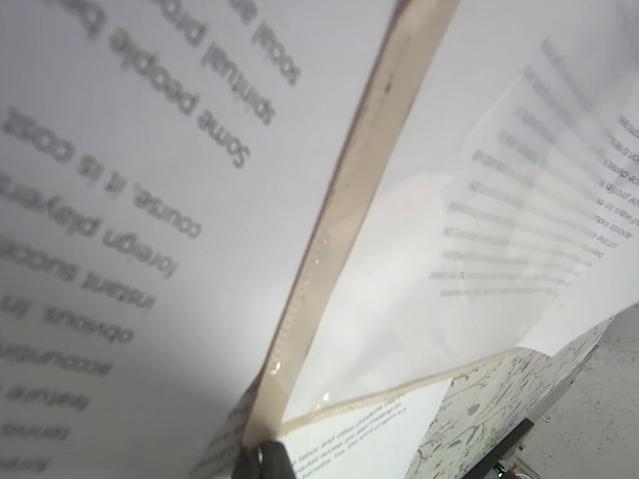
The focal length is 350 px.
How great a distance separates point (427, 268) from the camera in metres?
0.097

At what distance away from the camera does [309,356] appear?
0.083 metres

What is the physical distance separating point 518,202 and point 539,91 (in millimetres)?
31

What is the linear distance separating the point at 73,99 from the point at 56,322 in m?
0.026

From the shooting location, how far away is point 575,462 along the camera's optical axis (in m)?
0.652

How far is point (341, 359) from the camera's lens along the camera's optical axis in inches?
3.66

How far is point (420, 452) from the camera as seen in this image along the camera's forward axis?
20.5 cm

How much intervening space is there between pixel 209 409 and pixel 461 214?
7.5 centimetres

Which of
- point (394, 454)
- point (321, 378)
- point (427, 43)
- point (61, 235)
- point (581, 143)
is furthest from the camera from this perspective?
point (394, 454)

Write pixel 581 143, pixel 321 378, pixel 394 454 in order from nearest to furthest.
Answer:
pixel 321 378 < pixel 581 143 < pixel 394 454

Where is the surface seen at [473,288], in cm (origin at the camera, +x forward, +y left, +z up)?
(12.3, -4.9, -1.6)

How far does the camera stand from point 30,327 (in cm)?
3.9

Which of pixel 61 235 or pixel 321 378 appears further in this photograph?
pixel 321 378

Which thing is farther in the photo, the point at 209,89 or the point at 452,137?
the point at 452,137

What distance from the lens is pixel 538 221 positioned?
0.425 ft

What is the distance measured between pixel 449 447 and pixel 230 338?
249 mm

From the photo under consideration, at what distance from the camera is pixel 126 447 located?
0.191ft

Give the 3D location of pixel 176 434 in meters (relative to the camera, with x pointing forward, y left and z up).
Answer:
(0.066, 0.029, -0.037)

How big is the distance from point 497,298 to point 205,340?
12.1 cm

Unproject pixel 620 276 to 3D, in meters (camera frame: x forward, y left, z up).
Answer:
(0.225, -0.167, -0.021)

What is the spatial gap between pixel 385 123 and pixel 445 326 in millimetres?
83

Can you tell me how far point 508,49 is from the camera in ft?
0.253

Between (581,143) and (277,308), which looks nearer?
(277,308)
